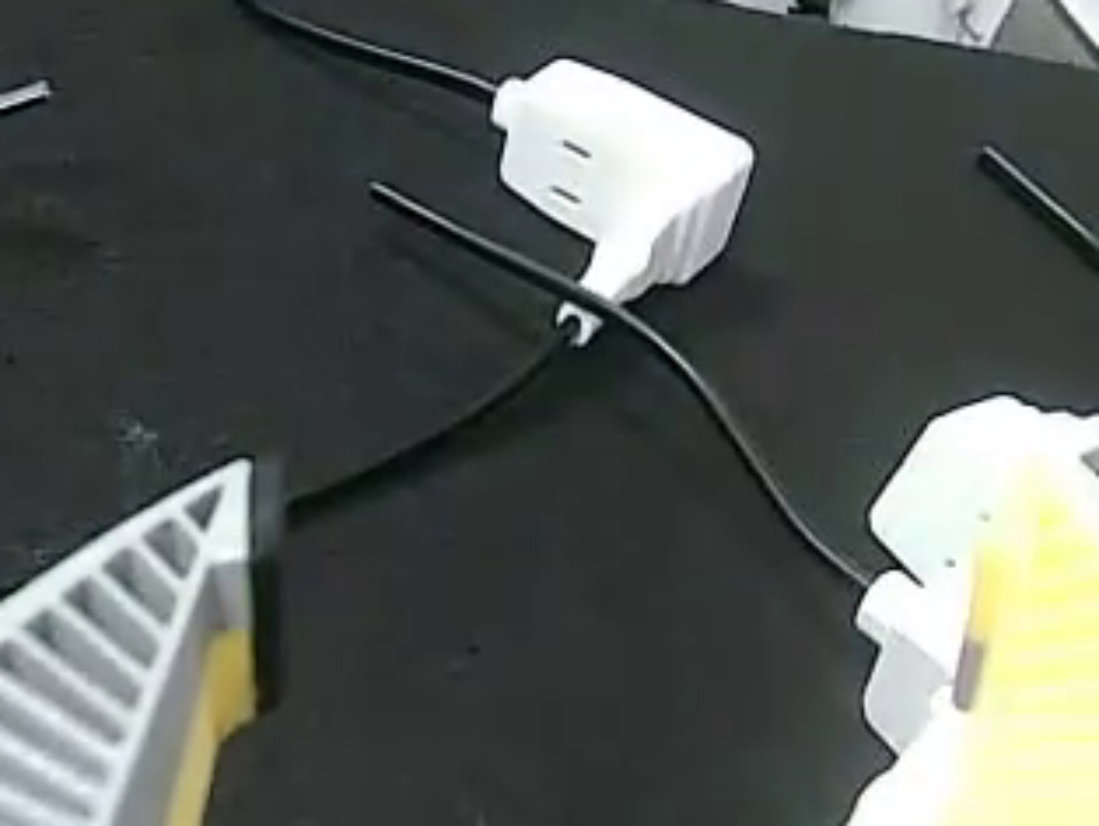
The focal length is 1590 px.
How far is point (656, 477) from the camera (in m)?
0.280
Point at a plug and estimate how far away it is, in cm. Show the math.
Position in the image: (631, 169)
Endpoints: (502, 131), (725, 242)
Span in the image = sqrt((725 - 502)**2 + (242 - 131)**2) = 249 px
Actual span ~ 5.1 cm
Depth = focal length * actual span / span in the image = 1590 * 5.1 / 249 = 32.6 cm
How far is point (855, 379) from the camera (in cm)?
31.4
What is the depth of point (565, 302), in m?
0.314
